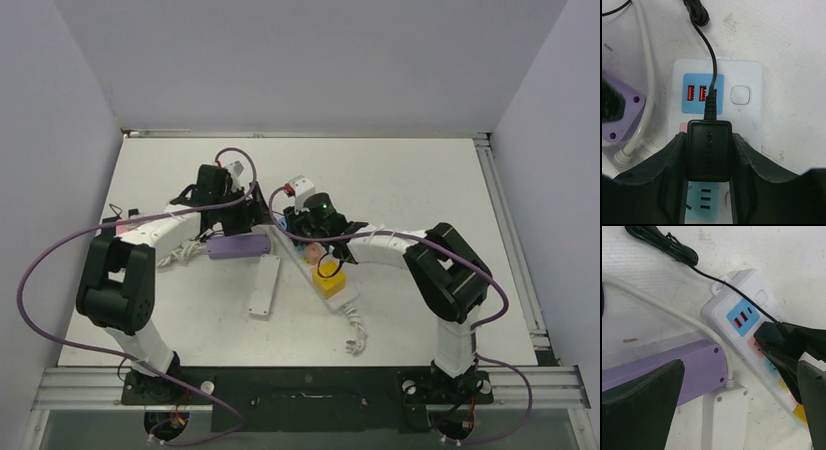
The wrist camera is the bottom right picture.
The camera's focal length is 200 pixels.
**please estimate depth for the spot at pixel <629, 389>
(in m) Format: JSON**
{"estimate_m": 0.096}

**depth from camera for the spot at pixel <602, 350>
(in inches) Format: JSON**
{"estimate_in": 7.9}

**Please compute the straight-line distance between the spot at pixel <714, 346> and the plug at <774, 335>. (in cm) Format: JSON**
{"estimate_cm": 6.5}

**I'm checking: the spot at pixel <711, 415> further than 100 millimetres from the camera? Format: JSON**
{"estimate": true}

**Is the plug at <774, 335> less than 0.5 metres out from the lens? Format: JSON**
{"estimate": true}

